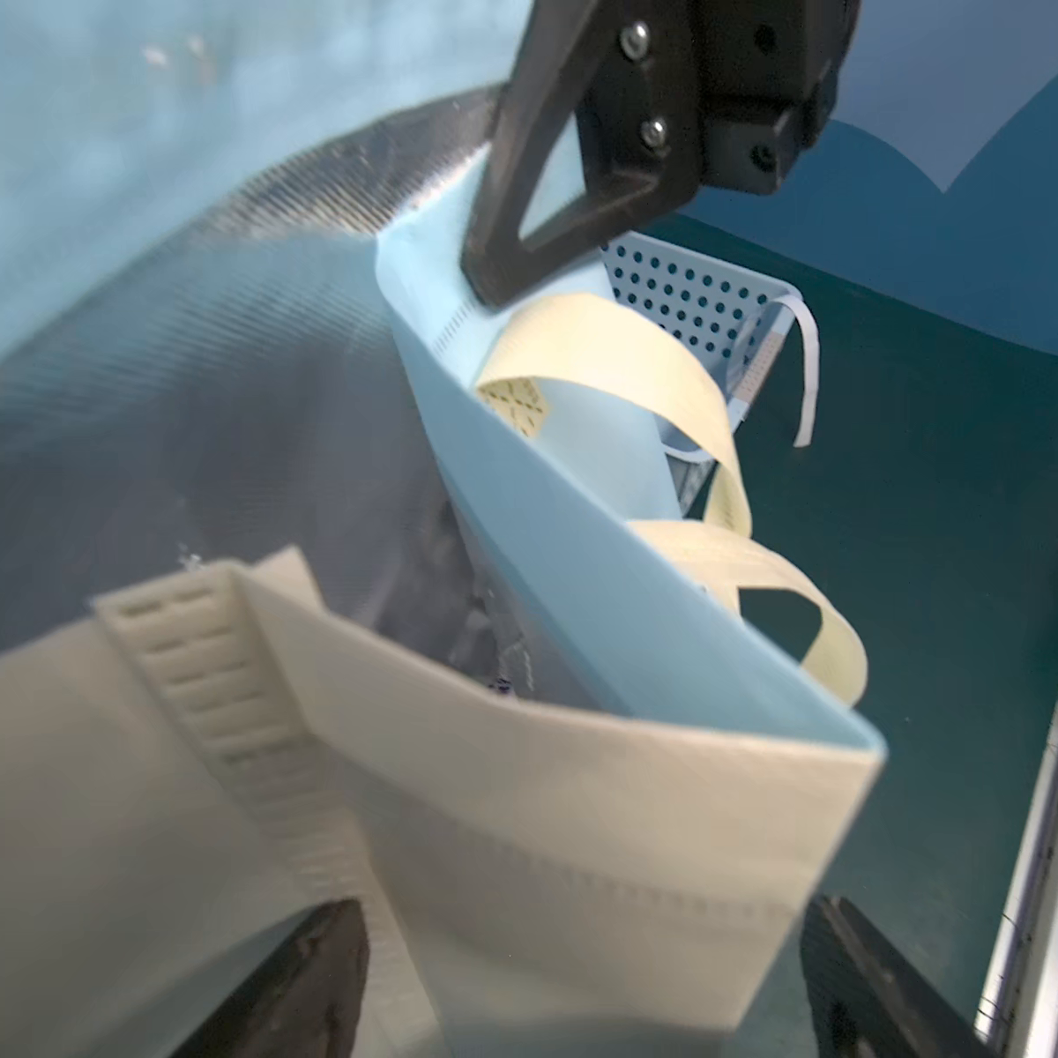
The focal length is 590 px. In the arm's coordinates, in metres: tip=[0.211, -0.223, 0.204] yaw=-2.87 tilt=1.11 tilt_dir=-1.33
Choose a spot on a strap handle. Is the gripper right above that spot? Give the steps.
Strap handle: pixel (577, 339)
Going straight down, the gripper lands at: (556, 999)
Error right in the image ~ -0.004 m
Error up in the image ~ 0.119 m
Image right, in the arm's axes = (cos(yaw), sin(yaw)) = (cos(-2.87), sin(-2.87)) = (-0.963, -0.268)
Image up, in the arm's axes = (-sin(yaw), cos(yaw)) = (0.268, -0.963)
Move = error right * image right + error up * image up = -0.004 * (-0.963, -0.268) + 0.119 * (0.268, -0.963) = (0.036, -0.114) m
Goal = tip + move = (0.211, -0.223) + (0.036, -0.114) = (0.247, -0.337) m
Length of the move = sqrt(0.036**2 + (-0.114)**2) = 0.120 m
Lined up (within 0.02 m)? 0.120 >= 0.02, so no
